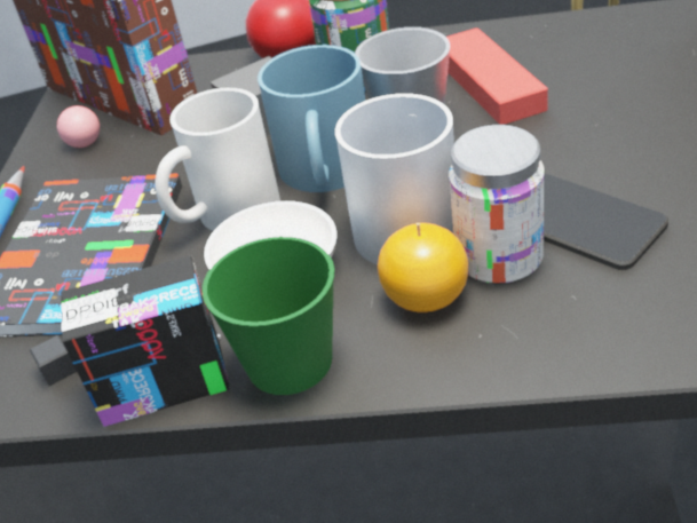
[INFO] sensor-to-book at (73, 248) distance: 28.8 inches
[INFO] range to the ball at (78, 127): 33.7 inches
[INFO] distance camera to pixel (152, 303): 22.0 inches
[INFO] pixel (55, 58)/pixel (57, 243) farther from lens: Pixel (55, 58)
